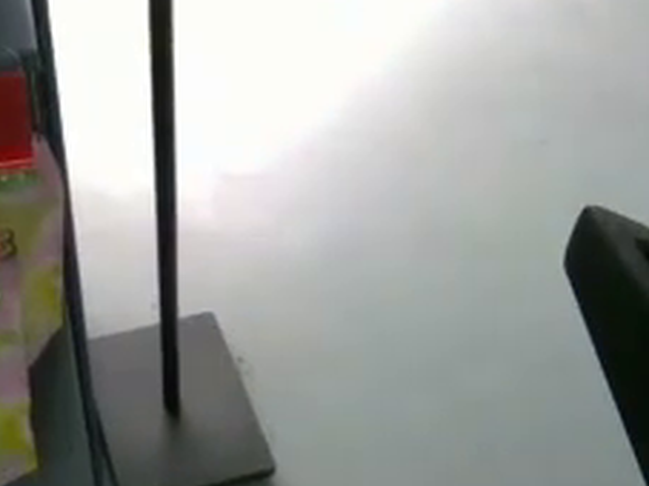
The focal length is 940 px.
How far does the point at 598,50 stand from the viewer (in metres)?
2.107

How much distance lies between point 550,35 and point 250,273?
94.4cm

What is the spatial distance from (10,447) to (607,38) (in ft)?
5.875

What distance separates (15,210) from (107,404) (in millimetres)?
756

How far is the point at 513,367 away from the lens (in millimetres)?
1509

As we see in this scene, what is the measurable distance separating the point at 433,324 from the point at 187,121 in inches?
24.28

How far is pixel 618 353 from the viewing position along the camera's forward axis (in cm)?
11.8

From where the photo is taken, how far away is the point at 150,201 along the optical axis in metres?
1.662

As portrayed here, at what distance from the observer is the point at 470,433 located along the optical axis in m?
1.413

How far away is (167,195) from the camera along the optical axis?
1015mm

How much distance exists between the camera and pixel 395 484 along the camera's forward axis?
1.334 m

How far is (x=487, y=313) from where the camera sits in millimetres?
1575

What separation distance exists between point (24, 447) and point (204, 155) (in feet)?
3.711

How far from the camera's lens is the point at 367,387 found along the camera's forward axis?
1442 mm

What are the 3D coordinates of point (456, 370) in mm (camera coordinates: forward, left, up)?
(1488, -189, -195)

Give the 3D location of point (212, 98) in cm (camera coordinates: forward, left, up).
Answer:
(185.1, 22.4, 28.3)

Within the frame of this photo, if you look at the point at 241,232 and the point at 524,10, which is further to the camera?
the point at 524,10

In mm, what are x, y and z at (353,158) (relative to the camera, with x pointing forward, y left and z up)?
(1784, -43, 153)

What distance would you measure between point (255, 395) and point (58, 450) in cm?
72.0

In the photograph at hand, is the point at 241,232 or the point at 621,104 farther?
the point at 621,104
